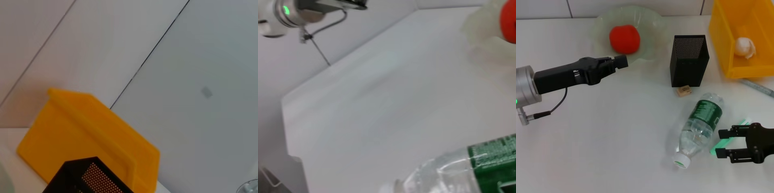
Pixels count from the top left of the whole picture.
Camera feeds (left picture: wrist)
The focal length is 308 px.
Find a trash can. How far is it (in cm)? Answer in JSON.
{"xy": [86, 137], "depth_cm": 46.4}
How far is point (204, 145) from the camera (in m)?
0.823
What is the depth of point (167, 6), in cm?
77.5
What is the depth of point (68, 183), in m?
0.324
